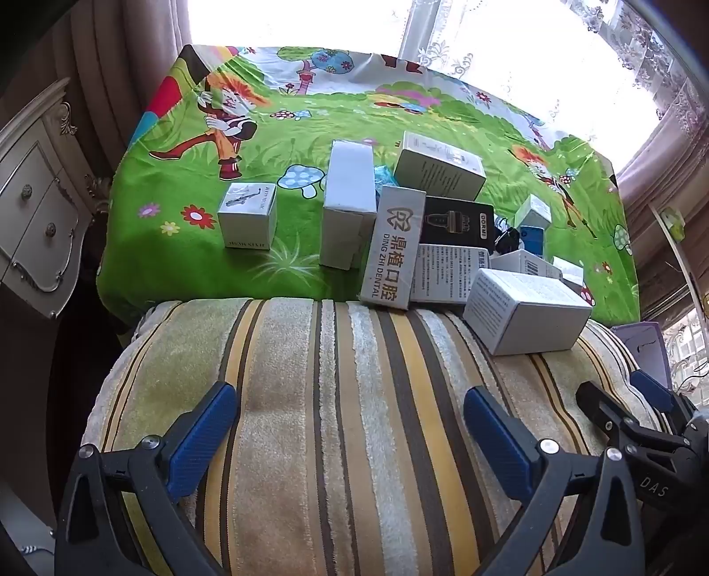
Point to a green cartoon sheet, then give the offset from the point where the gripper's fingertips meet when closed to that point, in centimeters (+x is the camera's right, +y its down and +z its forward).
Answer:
(177, 190), offset (-16.6, -14.7, 7.8)

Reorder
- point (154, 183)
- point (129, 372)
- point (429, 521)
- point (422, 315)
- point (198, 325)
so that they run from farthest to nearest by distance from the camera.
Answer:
point (154, 183)
point (422, 315)
point (198, 325)
point (129, 372)
point (429, 521)

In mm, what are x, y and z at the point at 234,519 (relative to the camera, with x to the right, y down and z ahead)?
(-38, 70, 64)

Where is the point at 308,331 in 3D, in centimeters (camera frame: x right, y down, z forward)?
(-2.1, 1.2, 13.6)

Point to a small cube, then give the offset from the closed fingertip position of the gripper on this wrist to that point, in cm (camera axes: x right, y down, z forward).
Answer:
[248, 217], offset (-7.4, -10.0, 5.4)

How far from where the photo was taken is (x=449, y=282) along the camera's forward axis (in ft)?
0.57

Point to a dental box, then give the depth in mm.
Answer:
(392, 247), 165 mm

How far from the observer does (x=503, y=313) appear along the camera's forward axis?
0.13 meters

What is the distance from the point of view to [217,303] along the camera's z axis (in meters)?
0.16

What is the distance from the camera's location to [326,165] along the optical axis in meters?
0.28

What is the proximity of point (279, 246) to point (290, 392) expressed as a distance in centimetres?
15.2

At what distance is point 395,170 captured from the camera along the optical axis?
0.27 m

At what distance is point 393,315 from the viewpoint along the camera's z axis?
0.16 m

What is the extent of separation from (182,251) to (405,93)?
0.56 metres

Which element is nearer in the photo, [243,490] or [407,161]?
[243,490]

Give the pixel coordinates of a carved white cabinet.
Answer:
[40,221]

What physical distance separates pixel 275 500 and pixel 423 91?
0.71m

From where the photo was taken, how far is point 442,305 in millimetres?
178

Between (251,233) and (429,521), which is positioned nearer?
(429,521)

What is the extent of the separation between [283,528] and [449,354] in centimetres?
10.8

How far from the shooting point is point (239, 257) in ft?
0.69

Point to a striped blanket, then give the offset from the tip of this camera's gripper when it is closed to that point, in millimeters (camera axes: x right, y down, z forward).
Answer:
[336, 420], offset (-5, 8, -33)
